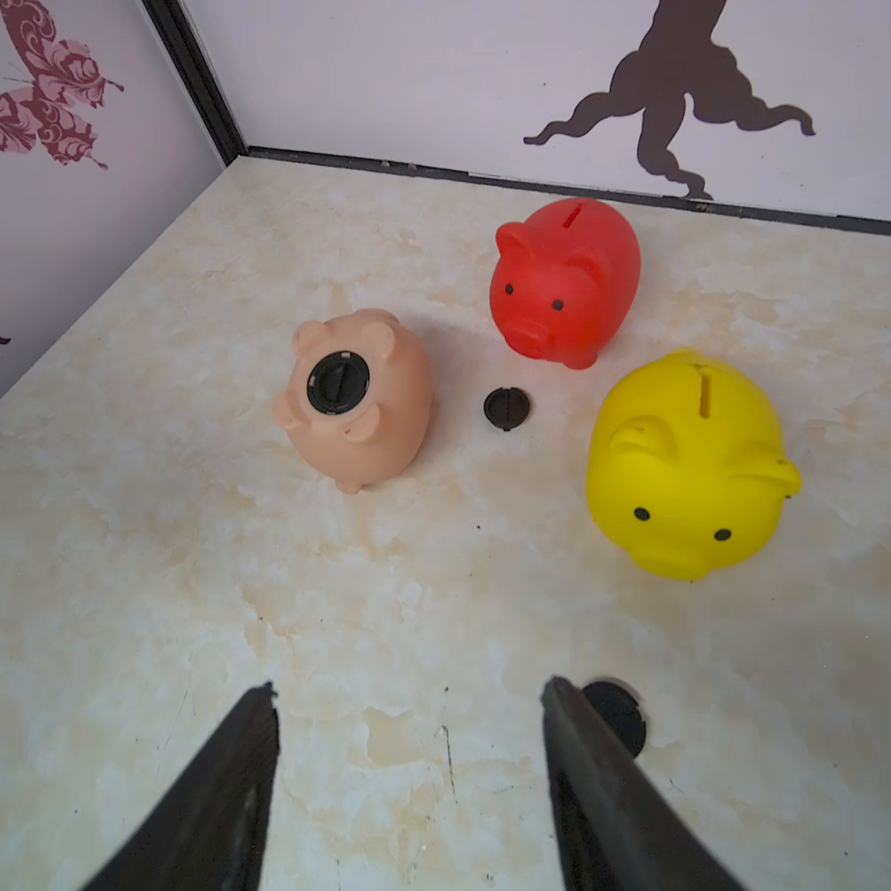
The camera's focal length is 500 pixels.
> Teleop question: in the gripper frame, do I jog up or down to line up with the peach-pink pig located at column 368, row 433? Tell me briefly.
It's down in the gripper's frame.
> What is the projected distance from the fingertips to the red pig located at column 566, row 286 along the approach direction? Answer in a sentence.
The forward offset of the red pig located at column 566, row 286 from the gripper's fingertips along the approach axis is 27.8 cm.
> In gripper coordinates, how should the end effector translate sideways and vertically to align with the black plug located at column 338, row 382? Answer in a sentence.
It's 4.8 cm to the left and 3.4 cm down in the gripper's frame.
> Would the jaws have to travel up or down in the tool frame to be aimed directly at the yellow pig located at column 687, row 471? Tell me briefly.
Move the gripper down.
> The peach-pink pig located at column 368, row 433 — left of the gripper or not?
Yep.
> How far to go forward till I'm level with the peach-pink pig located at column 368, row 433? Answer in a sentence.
Along the tool axis, the peach-pink pig located at column 368, row 433 sits beyond the tool tip by 21.0 cm.
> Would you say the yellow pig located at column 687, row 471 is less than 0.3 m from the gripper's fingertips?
Yep.
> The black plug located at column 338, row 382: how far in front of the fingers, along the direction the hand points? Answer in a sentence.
The fingertips would come level with the black plug located at column 338, row 382 after a forward move of 24.7 cm.
